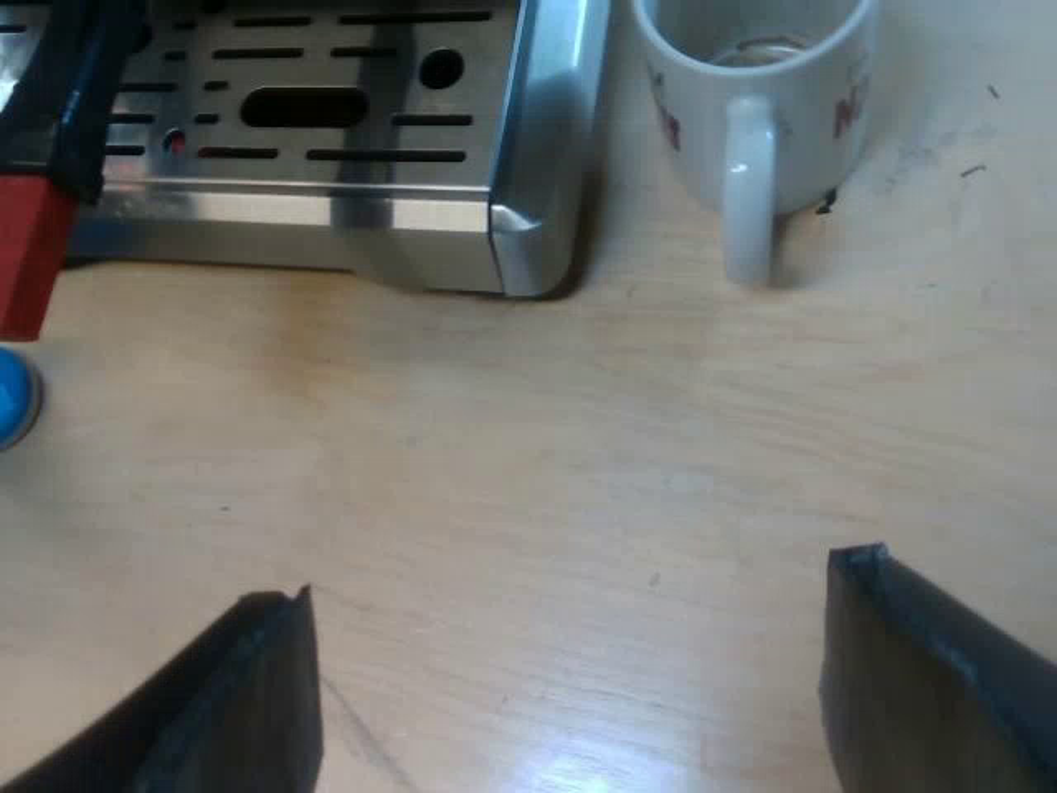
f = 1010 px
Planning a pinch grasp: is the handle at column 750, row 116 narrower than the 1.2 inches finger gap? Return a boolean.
true

